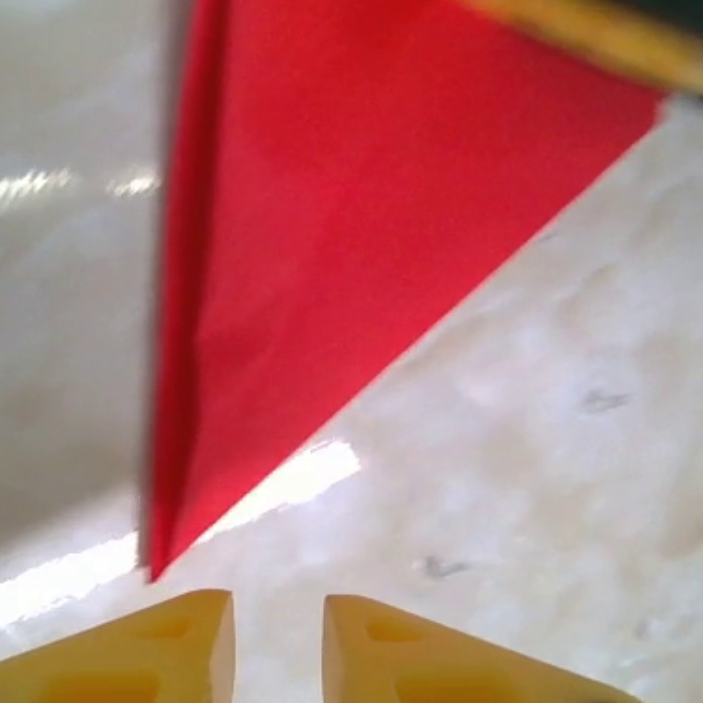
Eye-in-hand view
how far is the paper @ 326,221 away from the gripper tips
approx. 6.3 centimetres
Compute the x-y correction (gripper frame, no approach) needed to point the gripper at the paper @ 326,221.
right 0.7 centimetres / up 3.9 centimetres
